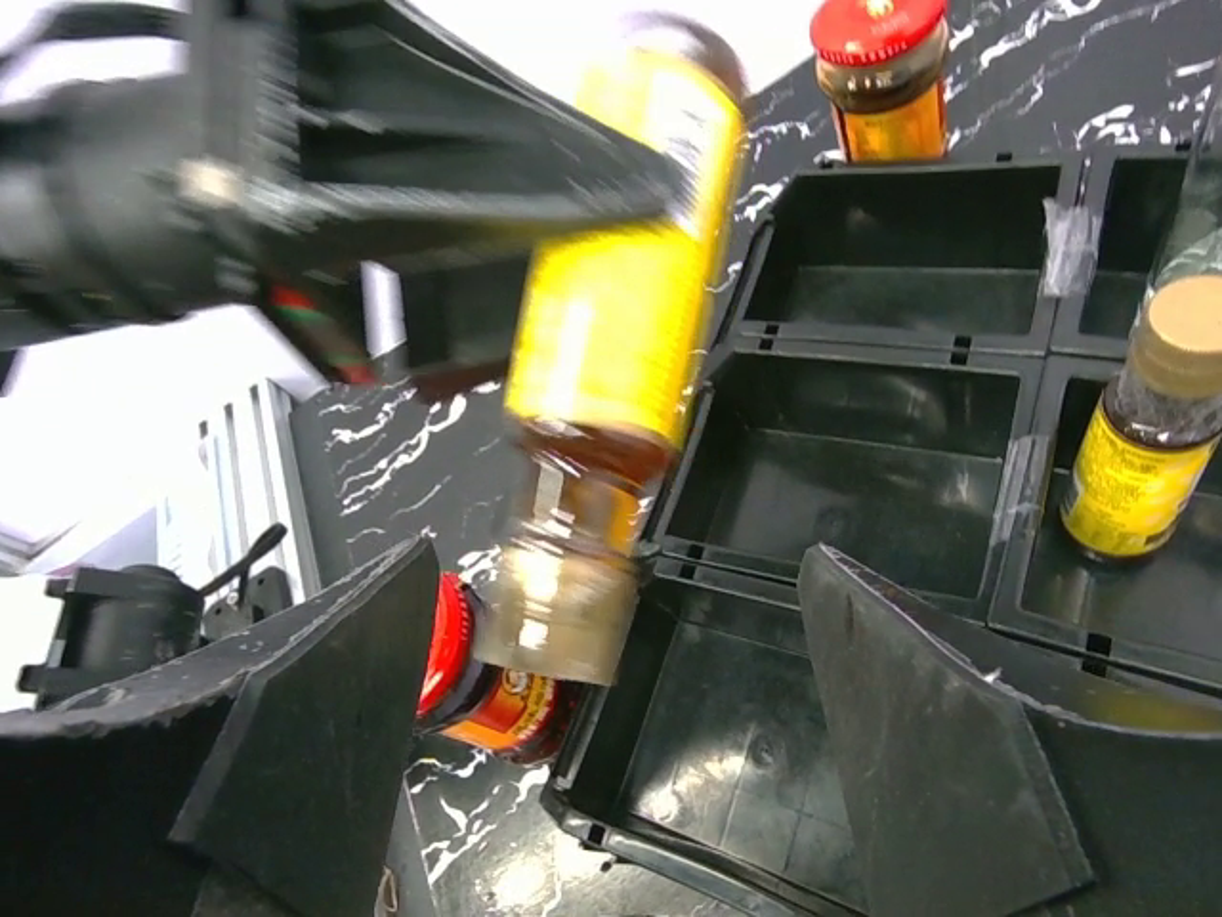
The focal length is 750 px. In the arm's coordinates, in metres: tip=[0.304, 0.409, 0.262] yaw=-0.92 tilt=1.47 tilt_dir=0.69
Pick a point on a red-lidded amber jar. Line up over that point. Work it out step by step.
Red-lidded amber jar: at (478, 679)
Spot straight below the gripper: (619, 574)
Error right in the picture ≈ -0.115 m
Error up in the picture ≈ 0.032 m, after correcting for the viewing angle (in raw pixels, the point is below the landing spot)
Picture right, in the arm's axes = (cos(yaw), sin(yaw)) = (cos(-0.92), sin(-0.92)) = (0.606, -0.796)
Picture up, in the arm's axes = (-sin(yaw), cos(yaw)) = (0.796, 0.606)
Move = error right × picture right + error up × picture up = -0.115 × (0.606, -0.796) + 0.032 × (0.796, 0.606) = (-0.044, 0.111) m
New position = tip + move = (0.304, 0.409) + (-0.044, 0.111) = (0.260, 0.520) m
Length of the move = √((-0.044)² + 0.111²) = 0.119 m
Lined up before moving (within 0.02 m)? 0.119 ≥ 0.02, so no
